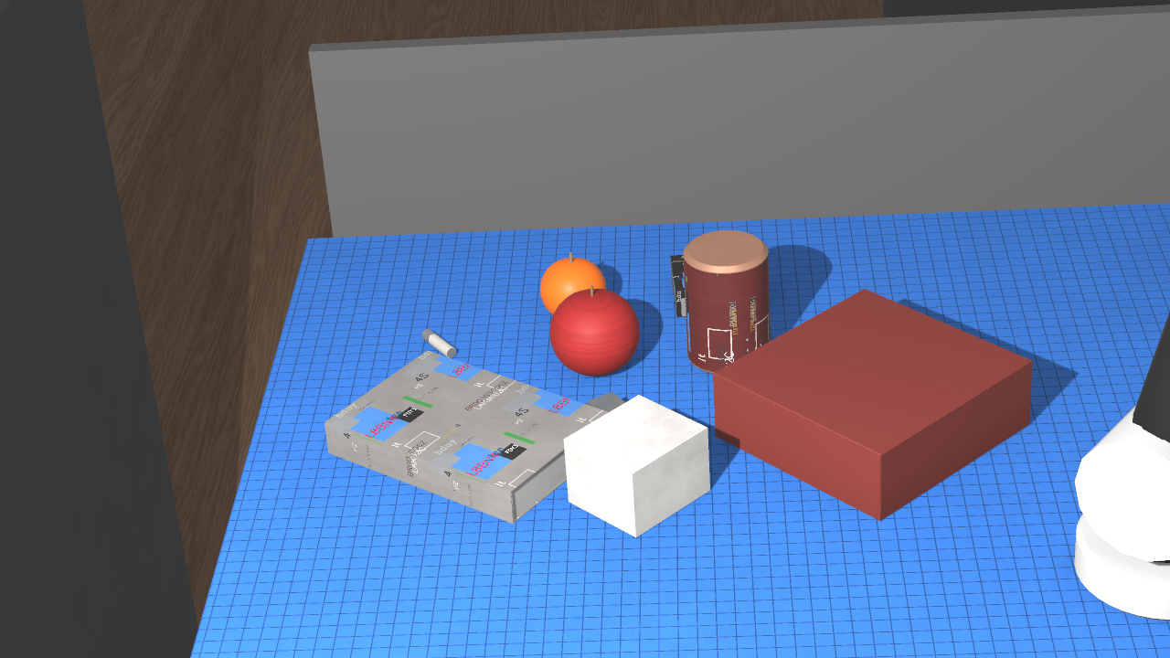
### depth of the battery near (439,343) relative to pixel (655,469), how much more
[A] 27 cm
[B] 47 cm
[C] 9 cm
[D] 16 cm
A

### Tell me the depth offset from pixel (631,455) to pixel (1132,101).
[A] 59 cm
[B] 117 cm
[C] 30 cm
A

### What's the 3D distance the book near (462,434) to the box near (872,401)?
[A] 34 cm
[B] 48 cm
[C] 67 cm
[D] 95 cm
A

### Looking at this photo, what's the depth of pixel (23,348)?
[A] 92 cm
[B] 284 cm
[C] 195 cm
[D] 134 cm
C

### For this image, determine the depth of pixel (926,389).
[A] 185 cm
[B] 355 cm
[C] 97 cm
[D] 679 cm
A

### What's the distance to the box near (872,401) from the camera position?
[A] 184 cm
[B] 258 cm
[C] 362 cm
A

